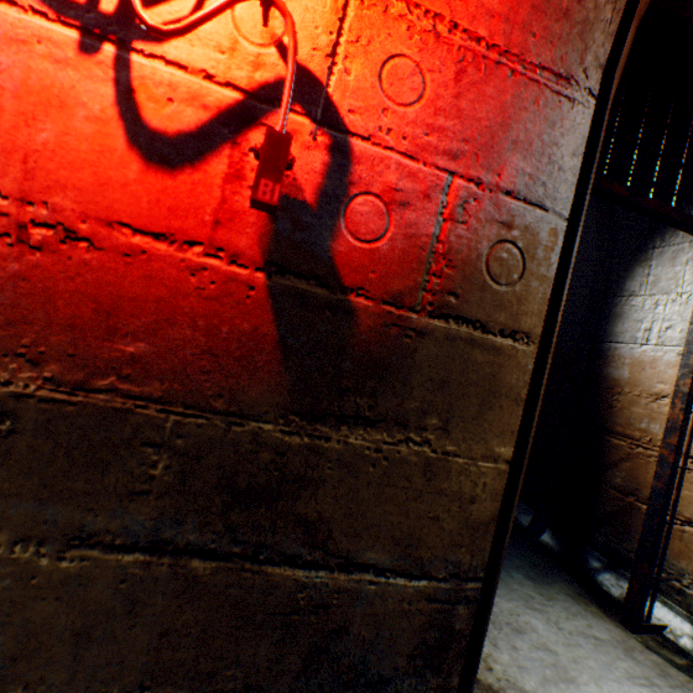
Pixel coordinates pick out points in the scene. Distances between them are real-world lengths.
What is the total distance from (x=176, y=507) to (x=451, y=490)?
642 mm

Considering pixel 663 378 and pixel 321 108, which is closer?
pixel 321 108

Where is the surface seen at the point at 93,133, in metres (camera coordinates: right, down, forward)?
(-0.48, -0.41, 0.75)

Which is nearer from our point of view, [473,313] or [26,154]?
[26,154]

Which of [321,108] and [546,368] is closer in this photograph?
[321,108]

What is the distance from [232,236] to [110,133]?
291mm

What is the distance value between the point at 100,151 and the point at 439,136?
0.73 m

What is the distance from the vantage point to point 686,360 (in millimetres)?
2115

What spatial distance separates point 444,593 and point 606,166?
2.01m

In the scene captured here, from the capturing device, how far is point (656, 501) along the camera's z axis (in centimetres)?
211

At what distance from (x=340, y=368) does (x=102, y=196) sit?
23.3 inches

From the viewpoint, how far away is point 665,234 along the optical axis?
2658mm

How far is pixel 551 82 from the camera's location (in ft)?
3.27

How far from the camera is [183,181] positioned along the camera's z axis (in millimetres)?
796

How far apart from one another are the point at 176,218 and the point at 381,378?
559mm

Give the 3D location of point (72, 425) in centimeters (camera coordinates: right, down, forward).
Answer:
(-54, 15, 78)

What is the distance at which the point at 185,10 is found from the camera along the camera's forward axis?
77 centimetres

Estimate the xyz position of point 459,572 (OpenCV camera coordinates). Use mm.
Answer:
(289, 577, 1023)

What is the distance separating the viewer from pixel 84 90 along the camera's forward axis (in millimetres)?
742

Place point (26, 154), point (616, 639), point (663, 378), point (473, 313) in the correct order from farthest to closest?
point (663, 378) → point (616, 639) → point (473, 313) → point (26, 154)

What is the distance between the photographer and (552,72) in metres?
0.99

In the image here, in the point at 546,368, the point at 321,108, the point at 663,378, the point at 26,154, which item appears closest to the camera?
the point at 26,154

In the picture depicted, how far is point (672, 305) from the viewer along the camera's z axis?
8.35ft
